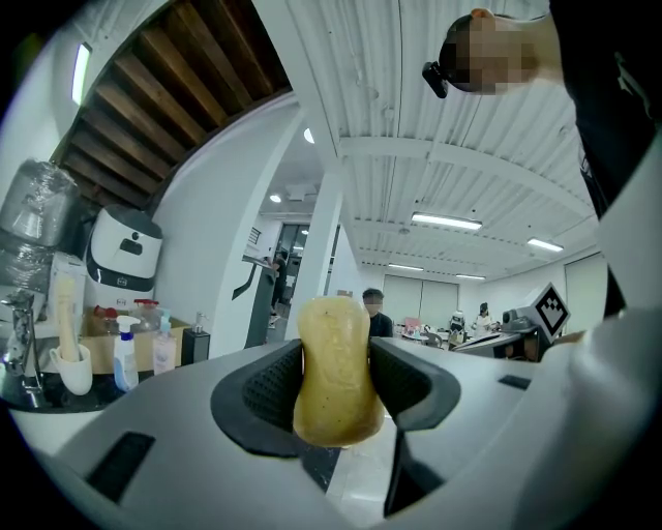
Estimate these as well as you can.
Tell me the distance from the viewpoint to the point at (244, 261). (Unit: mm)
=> 1154 mm
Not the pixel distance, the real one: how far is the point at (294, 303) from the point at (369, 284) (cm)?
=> 415 cm
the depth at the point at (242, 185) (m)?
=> 0.86 m
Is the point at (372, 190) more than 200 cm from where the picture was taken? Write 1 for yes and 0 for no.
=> 1
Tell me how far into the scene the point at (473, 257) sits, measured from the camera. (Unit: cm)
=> 350 cm
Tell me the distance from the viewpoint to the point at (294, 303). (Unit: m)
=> 1.48 m
